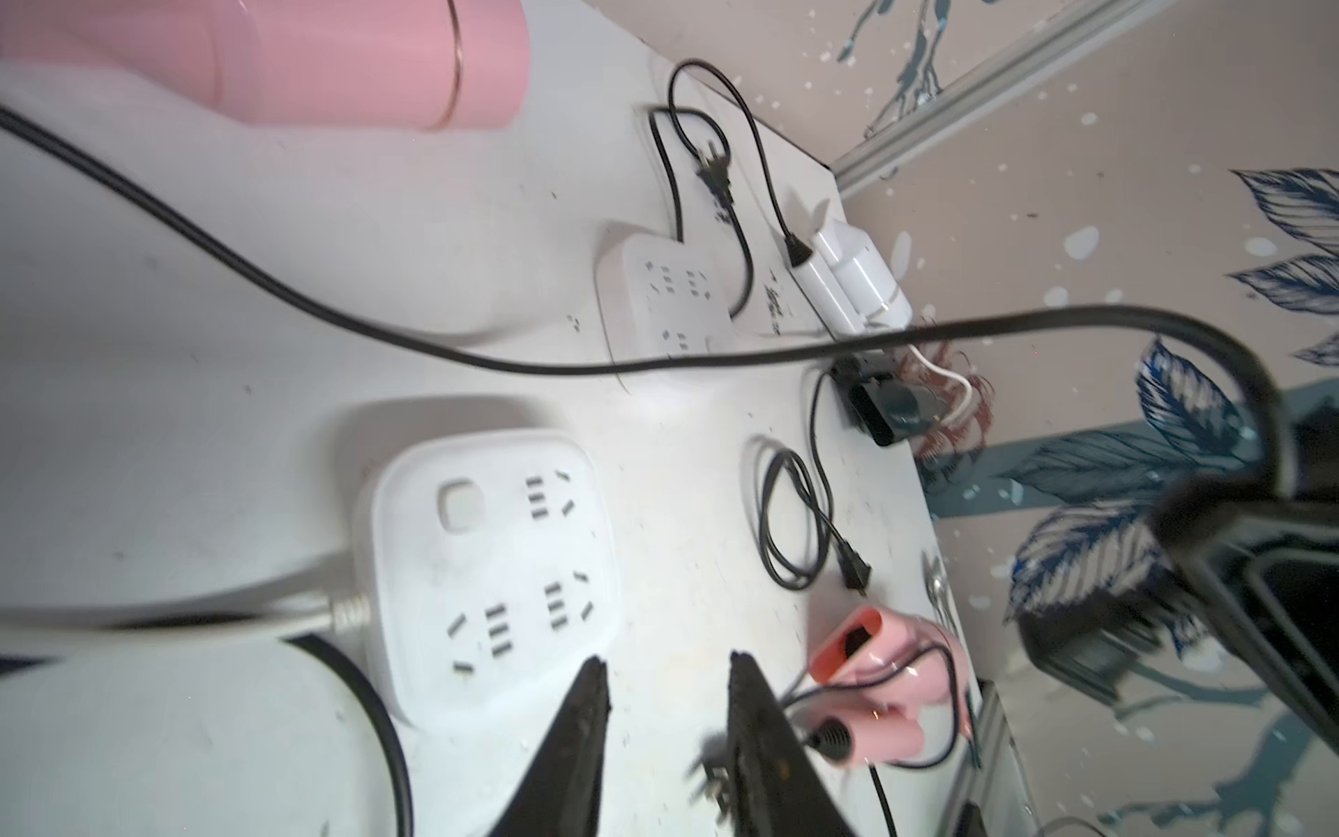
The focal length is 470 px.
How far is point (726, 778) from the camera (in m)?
0.257
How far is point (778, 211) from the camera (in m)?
0.473
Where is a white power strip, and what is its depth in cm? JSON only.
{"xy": [662, 298], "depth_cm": 29.0}
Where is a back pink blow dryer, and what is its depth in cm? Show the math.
Location: (867, 727)
Edges: (888, 610), (891, 760)
Apparent size = √((891 - 888)² + (760 - 610)²) = 150 px
Real size ≈ 11.7 cm
Depth = focal length · real size / apparent size = 470 · 11.7 / 150 = 36.7 cm
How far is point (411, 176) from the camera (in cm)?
22.4
